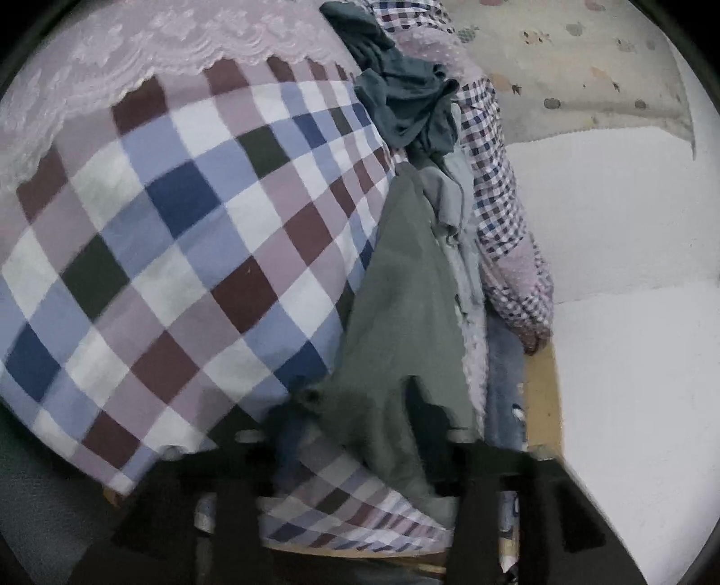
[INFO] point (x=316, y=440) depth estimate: 0.137 m
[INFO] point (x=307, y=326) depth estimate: 0.133 m
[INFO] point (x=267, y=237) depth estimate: 0.113 m
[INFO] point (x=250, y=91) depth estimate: 0.097 m
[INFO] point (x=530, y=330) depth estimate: 1.165 m
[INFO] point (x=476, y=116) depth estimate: 0.614 m
